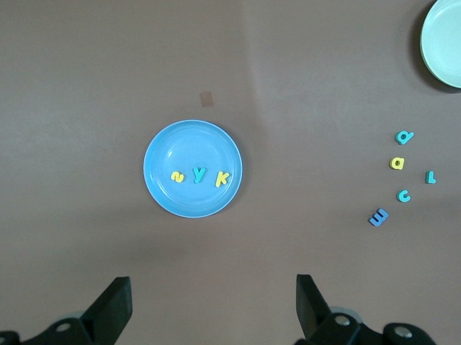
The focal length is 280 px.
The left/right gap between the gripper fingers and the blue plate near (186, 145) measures 8.6 centimeters to the left.
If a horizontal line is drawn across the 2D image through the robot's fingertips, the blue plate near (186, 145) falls above it.
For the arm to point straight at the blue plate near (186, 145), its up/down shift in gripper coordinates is 8.8 centimeters up.
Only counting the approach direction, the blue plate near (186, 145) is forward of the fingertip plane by 42.0 centimeters.
